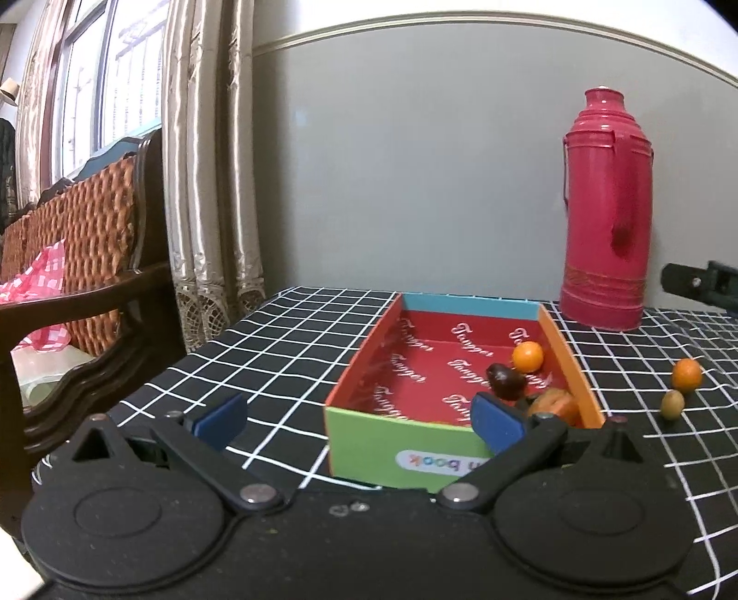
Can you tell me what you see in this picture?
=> My gripper faces an open box with some fruit in it on a black and white checked surface, with a tall red flask and more fruit to the right, and a dark wooden seat and curtains to the left.
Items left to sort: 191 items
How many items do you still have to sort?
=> I still have 191 items to sort.
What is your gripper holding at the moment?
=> My gripper doesn't appear to be holding anything.
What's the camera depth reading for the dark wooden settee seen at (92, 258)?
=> 65.7cm
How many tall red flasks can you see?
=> I can see one tall red flask.
